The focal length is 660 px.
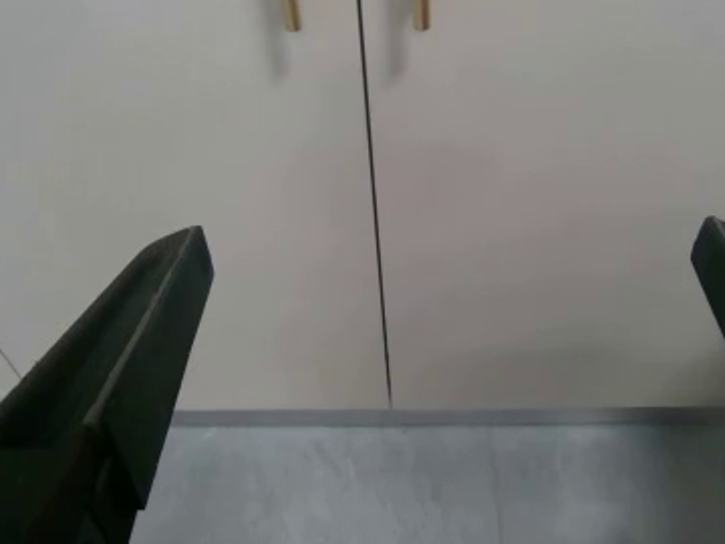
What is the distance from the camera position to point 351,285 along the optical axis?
24.39 inches

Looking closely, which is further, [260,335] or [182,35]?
[260,335]

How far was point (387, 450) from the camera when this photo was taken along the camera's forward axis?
2.846 ft

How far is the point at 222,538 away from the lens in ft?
2.64

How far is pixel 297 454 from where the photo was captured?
87.5 cm

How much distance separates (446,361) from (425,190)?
0.776ft

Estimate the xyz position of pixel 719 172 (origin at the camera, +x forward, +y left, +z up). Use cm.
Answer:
(51.3, -29.1, 8.1)

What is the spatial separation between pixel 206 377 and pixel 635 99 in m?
0.51

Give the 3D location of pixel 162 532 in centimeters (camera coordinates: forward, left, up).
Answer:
(81.5, 24.3, -31.8)

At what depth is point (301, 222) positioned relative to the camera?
0.56 meters

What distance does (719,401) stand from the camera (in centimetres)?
75.1

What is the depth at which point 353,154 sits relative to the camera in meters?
0.51

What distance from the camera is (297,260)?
596 mm

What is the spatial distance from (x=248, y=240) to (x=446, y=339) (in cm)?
23.1

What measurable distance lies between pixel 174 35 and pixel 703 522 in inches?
30.81

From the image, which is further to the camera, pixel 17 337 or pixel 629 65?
pixel 17 337

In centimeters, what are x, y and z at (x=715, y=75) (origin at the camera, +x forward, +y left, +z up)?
(45.3, -25.4, 14.1)

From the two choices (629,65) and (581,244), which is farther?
(581,244)

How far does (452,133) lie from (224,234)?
0.21 metres

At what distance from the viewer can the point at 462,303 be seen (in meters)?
0.64

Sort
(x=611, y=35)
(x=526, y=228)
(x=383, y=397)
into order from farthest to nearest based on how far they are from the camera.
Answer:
(x=383, y=397), (x=526, y=228), (x=611, y=35)

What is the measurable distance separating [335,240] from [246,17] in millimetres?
207

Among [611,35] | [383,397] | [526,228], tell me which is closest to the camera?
[611,35]
